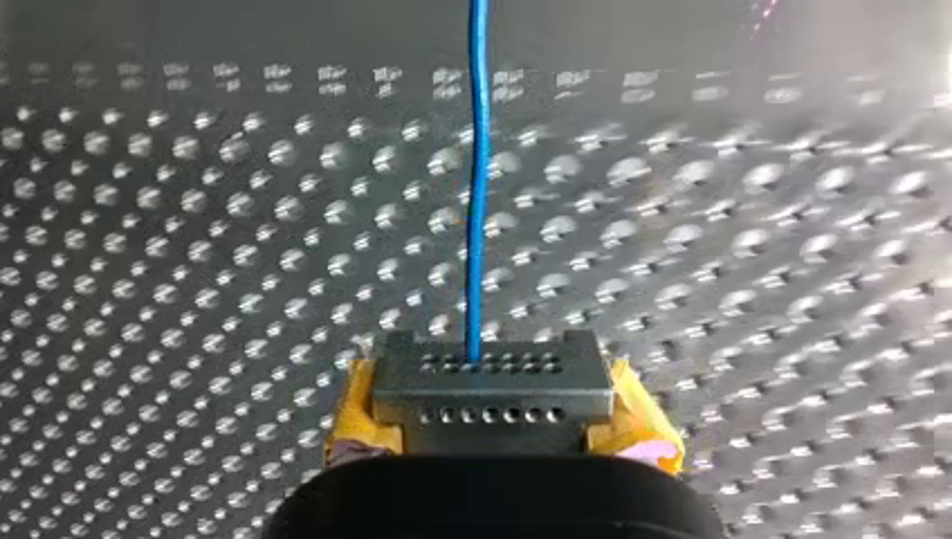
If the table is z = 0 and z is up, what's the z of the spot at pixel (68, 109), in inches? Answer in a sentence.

It's 0.0 inches up.

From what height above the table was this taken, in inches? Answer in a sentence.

It's 8.4 inches up.

